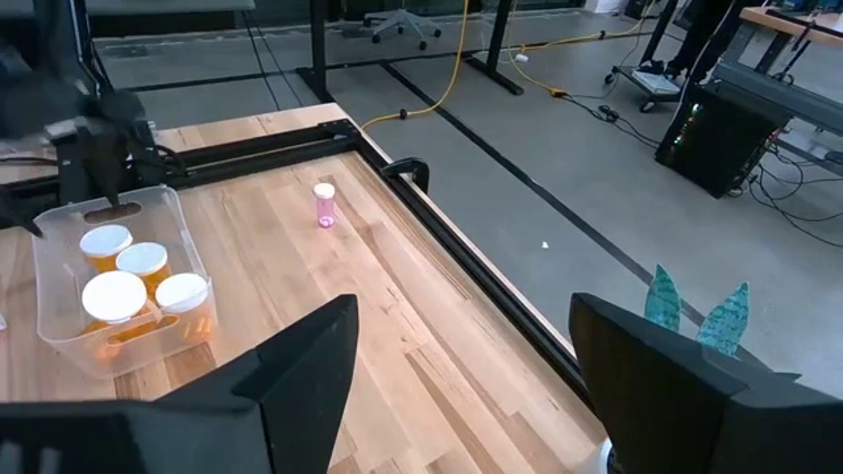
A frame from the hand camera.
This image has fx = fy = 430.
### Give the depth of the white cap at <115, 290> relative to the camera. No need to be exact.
approx. 0.38 meters

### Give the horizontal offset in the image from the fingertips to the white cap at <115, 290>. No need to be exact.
0.29 meters to the left

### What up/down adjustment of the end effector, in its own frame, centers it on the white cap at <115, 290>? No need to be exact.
0.12 meters down

